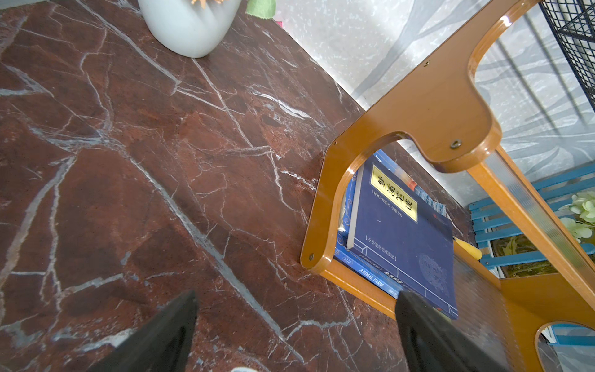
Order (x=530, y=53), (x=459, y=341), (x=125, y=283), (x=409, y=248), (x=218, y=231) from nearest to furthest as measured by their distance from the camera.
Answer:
(x=459, y=341) → (x=125, y=283) → (x=218, y=231) → (x=409, y=248) → (x=530, y=53)

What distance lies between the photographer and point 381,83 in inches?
18.28

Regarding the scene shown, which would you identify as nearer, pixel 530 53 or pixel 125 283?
pixel 125 283

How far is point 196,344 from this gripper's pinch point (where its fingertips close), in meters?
0.10

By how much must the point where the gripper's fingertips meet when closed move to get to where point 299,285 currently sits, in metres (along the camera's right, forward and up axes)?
(0.003, 0.108, -0.041)

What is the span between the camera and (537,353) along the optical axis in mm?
369

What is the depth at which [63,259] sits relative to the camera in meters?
0.12

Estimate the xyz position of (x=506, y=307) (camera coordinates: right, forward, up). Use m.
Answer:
(0.431, 0.427, -0.236)

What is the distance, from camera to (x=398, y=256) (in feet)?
0.77

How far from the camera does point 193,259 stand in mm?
161

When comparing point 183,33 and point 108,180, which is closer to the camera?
point 108,180

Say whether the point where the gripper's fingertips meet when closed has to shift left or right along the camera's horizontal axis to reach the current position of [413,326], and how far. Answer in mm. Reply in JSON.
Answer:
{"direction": "right", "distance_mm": 46}

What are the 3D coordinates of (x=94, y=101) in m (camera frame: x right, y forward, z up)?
(-0.162, 0.167, 0.063)

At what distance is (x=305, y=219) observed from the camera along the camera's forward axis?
24.2cm

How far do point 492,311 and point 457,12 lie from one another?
523mm

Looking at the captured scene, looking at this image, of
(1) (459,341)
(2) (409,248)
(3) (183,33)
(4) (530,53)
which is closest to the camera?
(1) (459,341)

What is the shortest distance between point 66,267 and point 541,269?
739 millimetres

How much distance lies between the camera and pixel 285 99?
0.32 meters

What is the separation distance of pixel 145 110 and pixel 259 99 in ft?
0.45

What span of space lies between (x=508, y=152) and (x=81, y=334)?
74.8cm

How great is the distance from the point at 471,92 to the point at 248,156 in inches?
7.77

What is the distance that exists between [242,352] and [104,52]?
266 mm

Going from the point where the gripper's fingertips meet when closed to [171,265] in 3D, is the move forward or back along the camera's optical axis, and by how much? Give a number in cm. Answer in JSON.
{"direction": "forward", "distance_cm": 5.6}

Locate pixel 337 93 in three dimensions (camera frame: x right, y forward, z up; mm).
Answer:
(84, 429, 176)

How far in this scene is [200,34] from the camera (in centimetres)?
21.2

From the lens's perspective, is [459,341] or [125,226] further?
[125,226]

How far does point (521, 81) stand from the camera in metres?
0.40
